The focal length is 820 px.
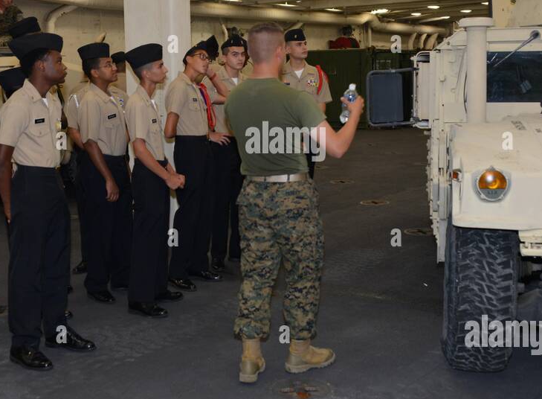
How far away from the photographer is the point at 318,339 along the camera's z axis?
492 cm

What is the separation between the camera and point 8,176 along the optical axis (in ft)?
14.6

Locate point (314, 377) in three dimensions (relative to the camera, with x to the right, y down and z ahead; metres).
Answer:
(0.23, 0.92, 4.30)

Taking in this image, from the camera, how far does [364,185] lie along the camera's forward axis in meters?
11.0

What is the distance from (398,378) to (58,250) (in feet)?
6.43

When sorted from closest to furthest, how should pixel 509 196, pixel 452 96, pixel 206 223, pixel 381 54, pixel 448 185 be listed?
1. pixel 509 196
2. pixel 448 185
3. pixel 452 96
4. pixel 206 223
5. pixel 381 54

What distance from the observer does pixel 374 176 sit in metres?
11.9

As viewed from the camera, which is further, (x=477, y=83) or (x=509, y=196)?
(x=477, y=83)

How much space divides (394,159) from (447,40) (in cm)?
854

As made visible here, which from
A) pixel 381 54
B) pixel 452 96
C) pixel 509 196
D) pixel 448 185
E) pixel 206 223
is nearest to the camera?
pixel 509 196

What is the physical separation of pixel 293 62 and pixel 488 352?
11.6 ft

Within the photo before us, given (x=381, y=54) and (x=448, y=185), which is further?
(x=381, y=54)

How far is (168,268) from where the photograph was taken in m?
6.15

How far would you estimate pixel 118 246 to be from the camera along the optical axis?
19.7 feet

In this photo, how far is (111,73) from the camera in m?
5.71

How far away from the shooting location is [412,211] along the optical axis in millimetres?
9052

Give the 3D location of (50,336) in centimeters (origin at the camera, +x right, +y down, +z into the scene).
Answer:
(-126, 78, 474)

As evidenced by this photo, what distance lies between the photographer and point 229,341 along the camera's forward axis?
16.0 ft

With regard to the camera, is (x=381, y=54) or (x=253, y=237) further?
(x=381, y=54)

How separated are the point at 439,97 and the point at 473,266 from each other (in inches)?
75.4

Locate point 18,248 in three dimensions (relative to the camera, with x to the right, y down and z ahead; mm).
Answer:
(-1348, 260, 4448)

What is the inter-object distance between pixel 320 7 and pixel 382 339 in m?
20.7

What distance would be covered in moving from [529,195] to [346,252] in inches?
141
